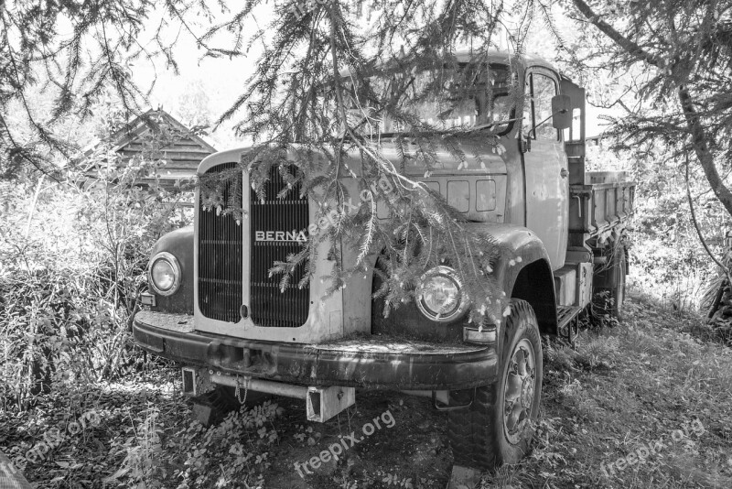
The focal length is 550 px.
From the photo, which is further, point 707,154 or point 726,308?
point 726,308

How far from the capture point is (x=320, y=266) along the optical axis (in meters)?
2.93

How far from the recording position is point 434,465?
3.34m

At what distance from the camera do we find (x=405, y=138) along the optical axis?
2943mm

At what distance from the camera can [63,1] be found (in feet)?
11.5

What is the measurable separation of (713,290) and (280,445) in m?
6.75

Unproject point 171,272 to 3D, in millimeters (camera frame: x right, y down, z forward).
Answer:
(-1295, 186, 3695)

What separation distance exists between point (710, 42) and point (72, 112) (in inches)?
175

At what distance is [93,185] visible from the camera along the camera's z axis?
495cm

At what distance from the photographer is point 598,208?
5.92 metres

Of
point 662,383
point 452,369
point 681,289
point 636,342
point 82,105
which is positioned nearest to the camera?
point 452,369

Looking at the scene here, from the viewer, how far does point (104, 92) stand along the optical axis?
3721 mm

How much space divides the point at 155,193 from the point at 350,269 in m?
3.17

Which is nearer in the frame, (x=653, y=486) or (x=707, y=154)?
(x=653, y=486)

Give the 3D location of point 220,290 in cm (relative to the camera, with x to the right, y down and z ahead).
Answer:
(-84, 27, 321)

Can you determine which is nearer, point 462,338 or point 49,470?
point 462,338

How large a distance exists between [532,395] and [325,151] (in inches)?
82.7

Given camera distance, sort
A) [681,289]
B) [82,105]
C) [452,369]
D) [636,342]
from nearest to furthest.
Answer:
[452,369] → [82,105] → [636,342] → [681,289]

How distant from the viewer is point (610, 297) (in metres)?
6.74

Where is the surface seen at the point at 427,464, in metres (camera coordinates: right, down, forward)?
(0.37, 1.33, 3.36)

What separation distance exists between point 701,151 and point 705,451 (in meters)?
2.15

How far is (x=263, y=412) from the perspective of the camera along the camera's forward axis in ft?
13.0

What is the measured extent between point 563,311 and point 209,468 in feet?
10.7
